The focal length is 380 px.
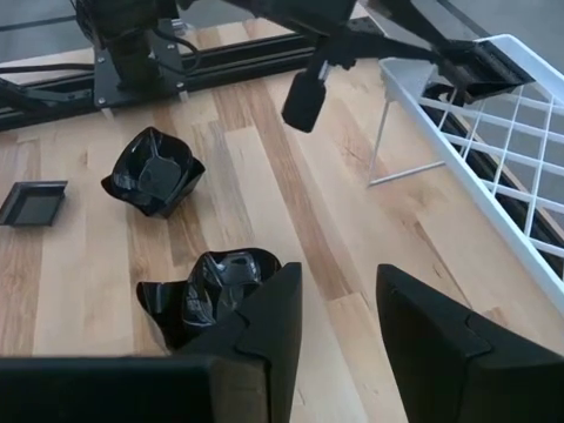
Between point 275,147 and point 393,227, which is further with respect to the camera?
point 275,147

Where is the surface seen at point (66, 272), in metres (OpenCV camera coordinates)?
(-0.220, 0.062, 0.399)

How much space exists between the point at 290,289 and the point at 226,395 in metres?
0.048

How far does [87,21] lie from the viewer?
0.462 meters

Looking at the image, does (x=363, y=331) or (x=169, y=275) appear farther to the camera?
(x=169, y=275)

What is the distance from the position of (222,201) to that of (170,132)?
0.148 m

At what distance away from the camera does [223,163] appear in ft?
1.581

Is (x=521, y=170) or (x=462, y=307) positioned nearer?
(x=462, y=307)

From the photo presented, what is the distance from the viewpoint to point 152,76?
548mm

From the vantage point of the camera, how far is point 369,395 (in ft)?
1.014

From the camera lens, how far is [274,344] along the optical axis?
6.3 cm

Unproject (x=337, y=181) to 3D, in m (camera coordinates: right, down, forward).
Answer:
(0.068, -0.036, 0.454)

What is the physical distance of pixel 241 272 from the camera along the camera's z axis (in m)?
0.323

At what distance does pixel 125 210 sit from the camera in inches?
17.50

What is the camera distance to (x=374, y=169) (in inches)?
18.15

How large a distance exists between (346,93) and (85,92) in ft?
1.222

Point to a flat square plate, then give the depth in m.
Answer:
(479,72), 0.302 m

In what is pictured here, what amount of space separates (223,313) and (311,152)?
25.6 centimetres
